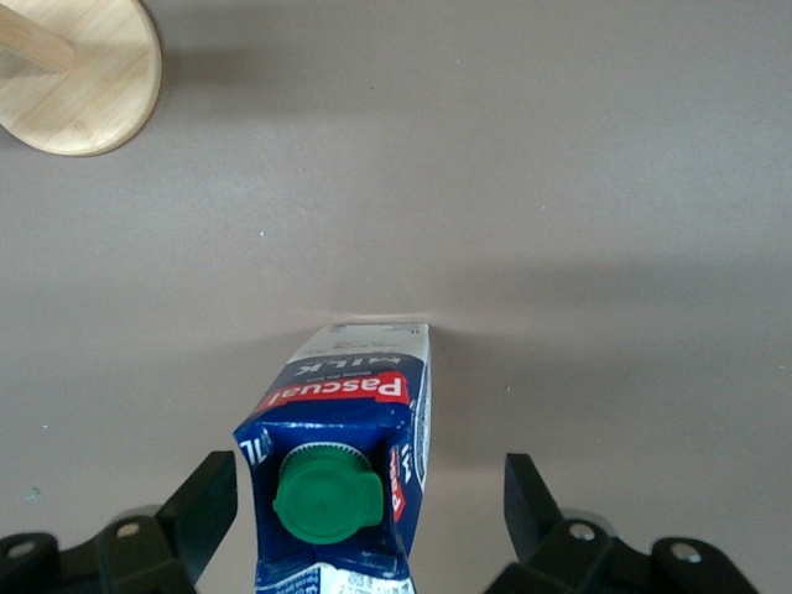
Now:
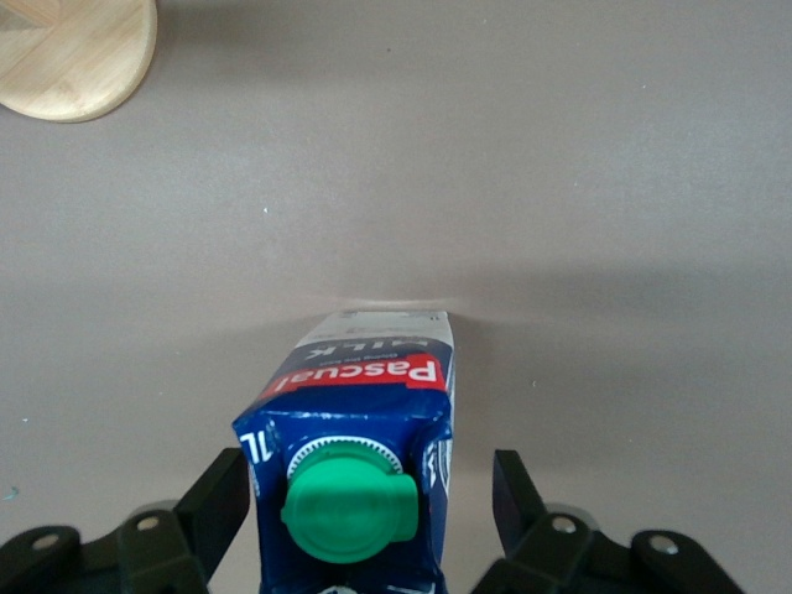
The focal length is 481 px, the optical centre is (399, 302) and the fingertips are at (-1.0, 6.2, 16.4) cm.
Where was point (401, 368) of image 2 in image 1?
[372, 384]
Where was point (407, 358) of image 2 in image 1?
[379, 375]
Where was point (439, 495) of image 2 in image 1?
[414, 490]
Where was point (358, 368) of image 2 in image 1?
[337, 384]
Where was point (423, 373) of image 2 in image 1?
[390, 388]
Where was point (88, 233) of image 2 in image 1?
[100, 255]
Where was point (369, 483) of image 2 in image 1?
[344, 480]
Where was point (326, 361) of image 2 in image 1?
[311, 378]
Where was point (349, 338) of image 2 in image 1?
[335, 354]
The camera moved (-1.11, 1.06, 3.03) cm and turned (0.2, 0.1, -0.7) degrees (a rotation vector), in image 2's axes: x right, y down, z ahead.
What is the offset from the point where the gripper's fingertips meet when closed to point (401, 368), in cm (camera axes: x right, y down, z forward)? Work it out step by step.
Match in image 1: (372, 384)
Lens distortion: small
Corrected for the turn = (372, 384) rotated by (-0.2, -0.1, 0.7) degrees = (370, 385)
Parallax in x = 370 - 401 = -31 px
Pixels from centre = 370 - 399 = -29 px
Depth = (focal length · move right - pixels from centre · move ahead) / parallax = (481 · (-1.11) - (-29) · 3.03) / (-31) = (-533.91 - (-87.87)) / (-31) = -446.04 / (-31) = 14.4 cm
Right of the camera = (x - centre x) · depth / focal length = (401 - 399) · 14.4 / 481 = 0.1 cm
Down from the camera = (y - centre y) · depth / focal length = (368 - 302) · 14.4 / 481 = 2.0 cm
From the fingertips = (right, down, depth) - fingertips = (0.1, 2.0, 14.4) - (-1.0, 6.2, 16.4) = (1.1, -4.2, -2.0) cm
Between the fingers? no
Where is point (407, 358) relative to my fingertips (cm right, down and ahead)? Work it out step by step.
Match in image 1: (379, 375)
Lens distortion: small
Corrected for the turn = (379, 375) rotated by (-0.2, -0.1, 0.7) degrees = (377, 376)
Parallax in x = 377 - 407 = -30 px
Pixels from centre = 377 - 399 = -22 px
Depth = (focal length · move right - pixels from centre · move ahead) / parallax = (481 · (-1.11) - (-22) · 3.03) / (-30) = (-533.91 - (-66.66)) / (-30) = -467.25 / (-30) = 15.6 cm
Right of the camera = (x - centre x) · depth / focal length = (407 - 399) · 15.6 / 481 = 0.3 cm
Down from the camera = (y - centre y) · depth / focal length = (358 - 302) · 15.6 / 481 = 1.8 cm
From the fingertips = (right, down, depth) - fingertips = (0.3, 1.8, 15.6) - (-1.0, 6.2, 16.4) = (1.3, -4.4, -0.8) cm
Between the fingers? no
